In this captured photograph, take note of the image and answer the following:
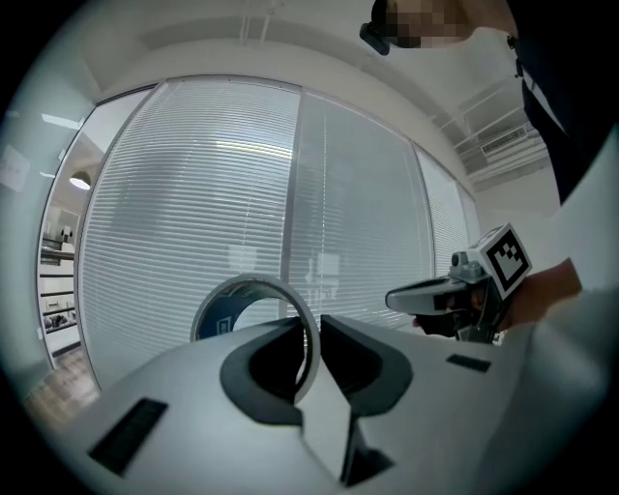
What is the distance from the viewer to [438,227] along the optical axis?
954 millimetres

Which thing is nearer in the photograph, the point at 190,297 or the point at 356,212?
the point at 190,297

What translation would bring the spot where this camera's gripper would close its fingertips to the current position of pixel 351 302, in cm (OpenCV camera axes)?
(17.7, 20.0, 52.2)

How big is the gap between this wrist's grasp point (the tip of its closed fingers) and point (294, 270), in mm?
455

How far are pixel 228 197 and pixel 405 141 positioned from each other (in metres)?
1.404

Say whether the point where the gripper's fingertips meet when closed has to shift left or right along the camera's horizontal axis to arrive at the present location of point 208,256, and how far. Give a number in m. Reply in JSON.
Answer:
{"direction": "left", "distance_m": 0.362}

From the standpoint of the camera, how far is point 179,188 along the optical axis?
413 millimetres

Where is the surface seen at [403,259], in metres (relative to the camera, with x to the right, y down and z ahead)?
(0.545, 0.075, 0.775)

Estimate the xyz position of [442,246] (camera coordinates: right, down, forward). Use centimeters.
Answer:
(106.6, -0.7, 95.2)

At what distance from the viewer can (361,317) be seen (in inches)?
25.29

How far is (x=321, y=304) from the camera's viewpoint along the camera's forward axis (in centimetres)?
58.5

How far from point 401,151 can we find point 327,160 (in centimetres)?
73.9

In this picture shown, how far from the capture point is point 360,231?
68.1cm

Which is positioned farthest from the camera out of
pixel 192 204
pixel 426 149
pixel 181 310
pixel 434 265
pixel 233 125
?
pixel 426 149

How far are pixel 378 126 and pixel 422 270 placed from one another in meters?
1.086

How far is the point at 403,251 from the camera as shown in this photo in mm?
779

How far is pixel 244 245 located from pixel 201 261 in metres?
0.160

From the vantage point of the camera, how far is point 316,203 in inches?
24.35

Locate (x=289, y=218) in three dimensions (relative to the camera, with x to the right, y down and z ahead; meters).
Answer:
(-0.085, -0.111, 0.568)

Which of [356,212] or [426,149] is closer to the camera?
[356,212]

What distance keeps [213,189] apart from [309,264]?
1.553ft

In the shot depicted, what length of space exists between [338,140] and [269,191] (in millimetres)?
514

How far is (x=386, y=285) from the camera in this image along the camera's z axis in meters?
0.710

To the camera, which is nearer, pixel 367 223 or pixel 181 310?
pixel 181 310

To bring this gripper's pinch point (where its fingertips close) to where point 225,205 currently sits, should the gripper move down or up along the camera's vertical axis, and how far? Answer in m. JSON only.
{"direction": "up", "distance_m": 0.206}

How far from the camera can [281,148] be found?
585mm

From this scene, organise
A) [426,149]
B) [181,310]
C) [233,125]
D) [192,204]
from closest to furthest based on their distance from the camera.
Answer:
[181,310] < [192,204] < [233,125] < [426,149]
